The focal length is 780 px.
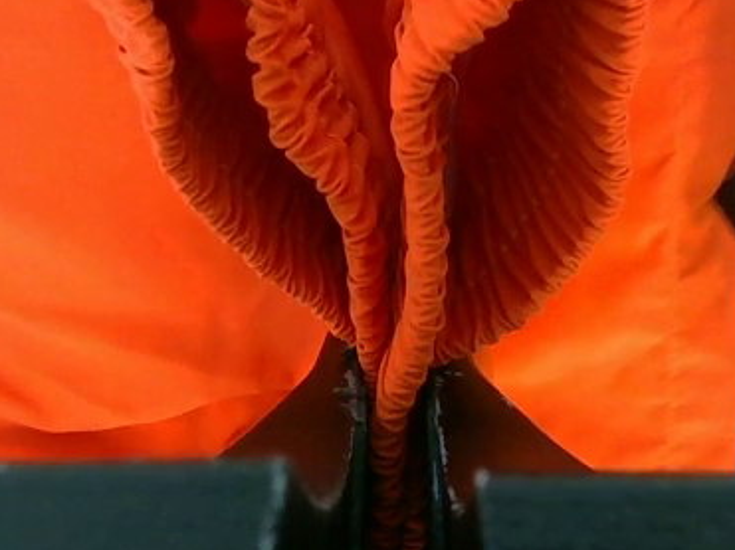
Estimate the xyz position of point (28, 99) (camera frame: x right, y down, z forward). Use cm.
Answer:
(-8.6, -4.4, 19.8)

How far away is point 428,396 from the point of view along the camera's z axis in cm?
9.9

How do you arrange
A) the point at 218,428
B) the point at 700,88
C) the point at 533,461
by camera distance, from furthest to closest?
the point at 218,428 > the point at 700,88 > the point at 533,461

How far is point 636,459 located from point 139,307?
17.4 centimetres

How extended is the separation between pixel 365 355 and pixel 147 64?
4.7 cm

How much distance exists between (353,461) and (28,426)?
0.206 m

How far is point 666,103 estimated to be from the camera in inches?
8.21

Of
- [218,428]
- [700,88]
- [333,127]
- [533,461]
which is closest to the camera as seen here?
[533,461]

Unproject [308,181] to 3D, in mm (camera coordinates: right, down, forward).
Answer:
(-8, -13, 110)

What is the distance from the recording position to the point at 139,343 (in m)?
0.235

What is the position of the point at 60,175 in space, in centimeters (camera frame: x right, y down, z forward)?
(-8.1, -2.6, 20.8)

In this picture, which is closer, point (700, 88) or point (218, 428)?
point (700, 88)

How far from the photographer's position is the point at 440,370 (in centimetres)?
10.6

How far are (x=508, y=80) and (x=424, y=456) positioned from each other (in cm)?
5.6

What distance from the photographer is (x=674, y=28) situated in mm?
198

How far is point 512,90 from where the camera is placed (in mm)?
107

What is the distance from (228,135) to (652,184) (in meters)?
0.154

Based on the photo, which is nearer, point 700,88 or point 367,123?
point 367,123

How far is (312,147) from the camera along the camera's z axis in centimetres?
9.6

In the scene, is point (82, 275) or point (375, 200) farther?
point (82, 275)

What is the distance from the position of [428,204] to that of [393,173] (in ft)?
0.036

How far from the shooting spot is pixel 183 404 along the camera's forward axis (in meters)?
0.248

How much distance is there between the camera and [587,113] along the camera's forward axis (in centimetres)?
9.9
